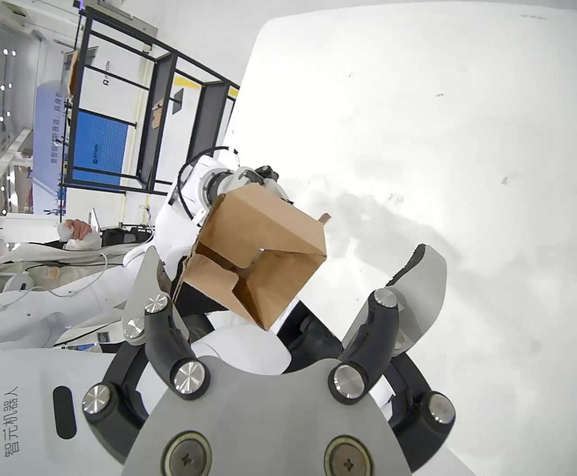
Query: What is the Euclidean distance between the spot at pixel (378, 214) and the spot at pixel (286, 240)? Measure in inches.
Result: About 11.4in apart.
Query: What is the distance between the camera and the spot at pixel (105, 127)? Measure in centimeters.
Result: Close to 294.6cm.
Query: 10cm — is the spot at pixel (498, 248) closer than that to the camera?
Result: no
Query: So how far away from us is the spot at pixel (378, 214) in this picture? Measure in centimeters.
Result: Approximately 38.0cm.
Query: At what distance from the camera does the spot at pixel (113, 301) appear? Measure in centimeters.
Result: Depth: 45.9cm.
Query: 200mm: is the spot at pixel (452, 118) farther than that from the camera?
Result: yes
